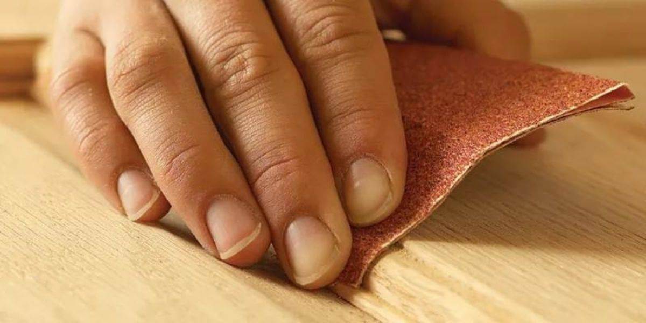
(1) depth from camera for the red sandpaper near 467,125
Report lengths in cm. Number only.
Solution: 29.9
